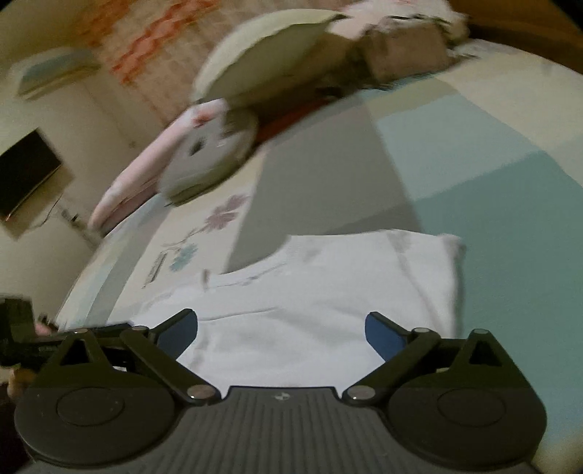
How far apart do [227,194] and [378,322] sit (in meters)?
0.391

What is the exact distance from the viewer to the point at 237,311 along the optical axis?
22.8 cm

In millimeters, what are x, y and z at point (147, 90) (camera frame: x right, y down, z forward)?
(-1348, -1600, 2112)

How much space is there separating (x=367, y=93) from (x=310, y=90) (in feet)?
0.554

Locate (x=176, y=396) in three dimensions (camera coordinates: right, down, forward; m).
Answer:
(-0.025, 0.035, 0.055)

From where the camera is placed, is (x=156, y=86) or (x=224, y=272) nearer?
(x=224, y=272)

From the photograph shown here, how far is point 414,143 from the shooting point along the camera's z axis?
273 millimetres

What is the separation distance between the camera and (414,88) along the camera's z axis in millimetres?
370

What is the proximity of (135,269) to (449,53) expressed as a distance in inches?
31.96

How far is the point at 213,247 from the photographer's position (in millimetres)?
362

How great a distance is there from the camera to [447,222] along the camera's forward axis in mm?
186

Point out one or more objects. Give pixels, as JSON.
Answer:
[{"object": "wall television", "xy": [26, 175]}]

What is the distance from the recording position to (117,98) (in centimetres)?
212.4

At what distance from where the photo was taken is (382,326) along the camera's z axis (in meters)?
0.111

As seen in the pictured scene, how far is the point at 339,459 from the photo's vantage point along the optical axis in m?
0.036

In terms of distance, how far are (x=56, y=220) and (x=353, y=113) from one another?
213.5cm

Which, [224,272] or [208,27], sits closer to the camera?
[224,272]

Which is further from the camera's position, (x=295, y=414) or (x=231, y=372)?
(x=231, y=372)
